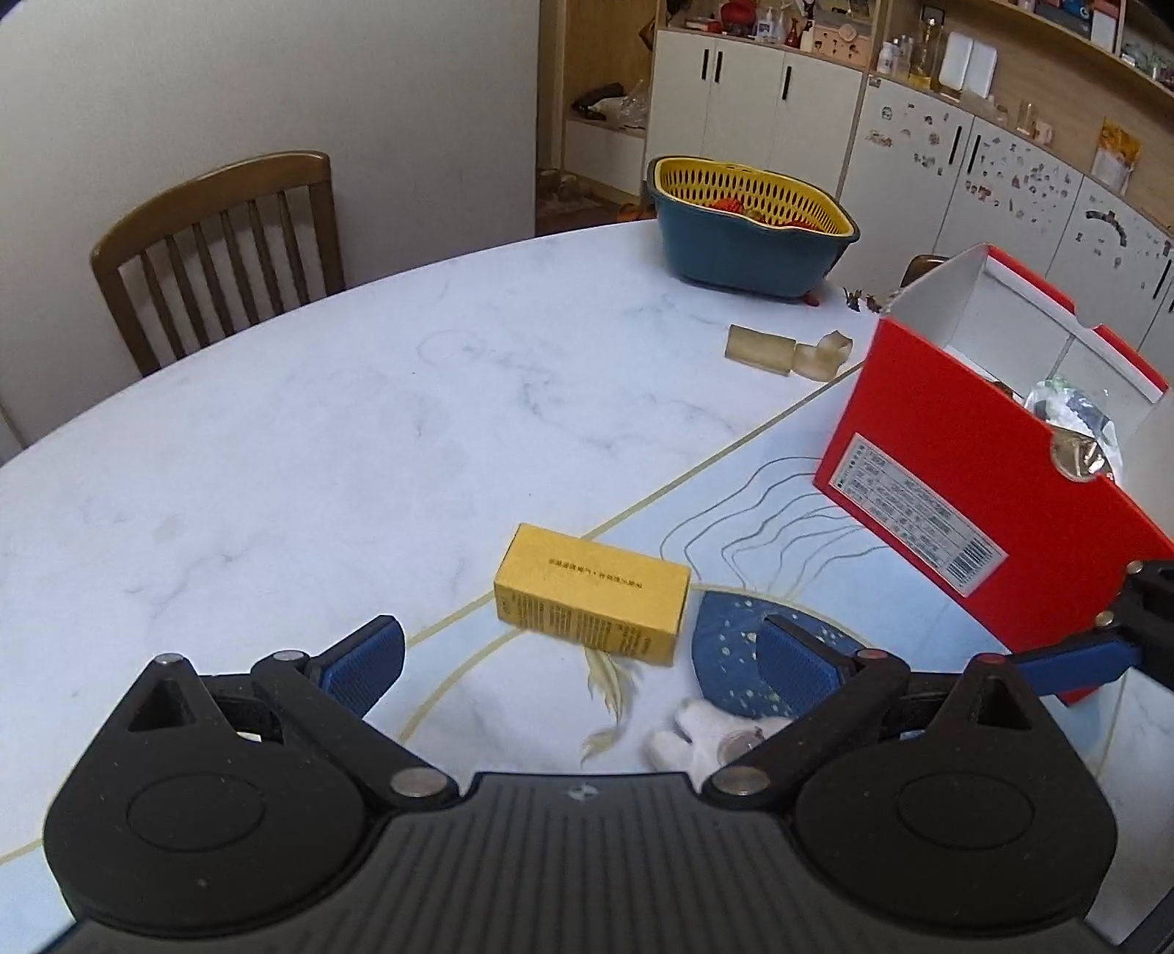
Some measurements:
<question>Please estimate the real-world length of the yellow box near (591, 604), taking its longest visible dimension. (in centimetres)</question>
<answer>~7 centimeters</answer>
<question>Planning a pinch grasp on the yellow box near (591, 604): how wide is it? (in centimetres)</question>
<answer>~4 centimeters</answer>
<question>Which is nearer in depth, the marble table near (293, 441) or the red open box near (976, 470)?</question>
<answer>The red open box</answer>
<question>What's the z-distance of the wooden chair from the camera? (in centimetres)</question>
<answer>~80 centimeters</answer>
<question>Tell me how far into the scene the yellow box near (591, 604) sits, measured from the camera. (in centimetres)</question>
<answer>~20 centimeters</answer>
